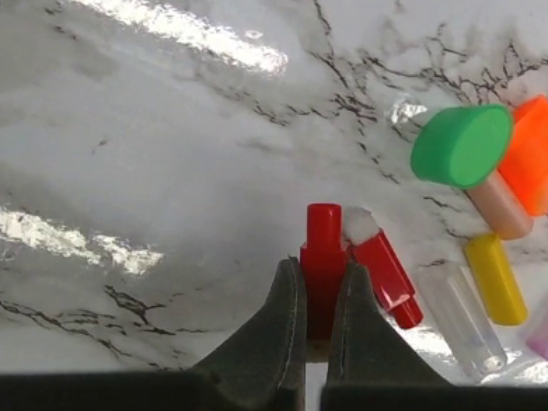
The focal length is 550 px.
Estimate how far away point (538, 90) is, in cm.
18.4
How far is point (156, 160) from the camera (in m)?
0.162
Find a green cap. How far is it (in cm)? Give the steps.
Pixel: (460, 145)
Edge pixels: (452, 186), (469, 107)
Size in the image = √((469 - 452)² + (186 - 107)²) = 81 px
Actual size ≈ 2.3 cm
Distance = focal length · actual size / size in the image = 550 · 2.3 / 81 = 15.6 cm
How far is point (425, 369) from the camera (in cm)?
8.1
